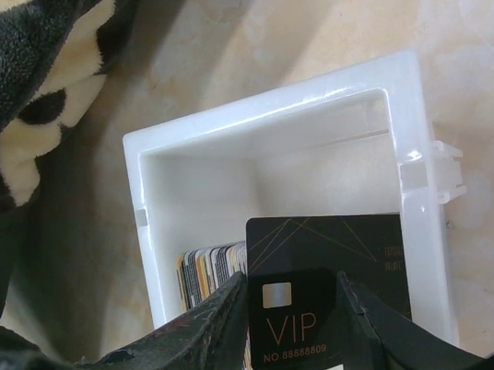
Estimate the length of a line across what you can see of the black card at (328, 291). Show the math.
Real size: about 5.4 cm
Edges: (326, 217), (331, 366)
Size in the image = sqrt((331 - 326)^2 + (366 - 217)^2) = 149 px
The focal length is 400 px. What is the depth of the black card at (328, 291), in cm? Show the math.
Depth = focal length * real size / size in the image = 400 * 5.4 / 149 = 14.5 cm
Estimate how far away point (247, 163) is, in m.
0.221
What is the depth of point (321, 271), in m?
0.144
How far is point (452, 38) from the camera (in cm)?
17.2
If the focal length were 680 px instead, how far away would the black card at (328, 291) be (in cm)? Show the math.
Depth = focal length * real size / size in the image = 680 * 5.4 / 149 = 24.6 cm
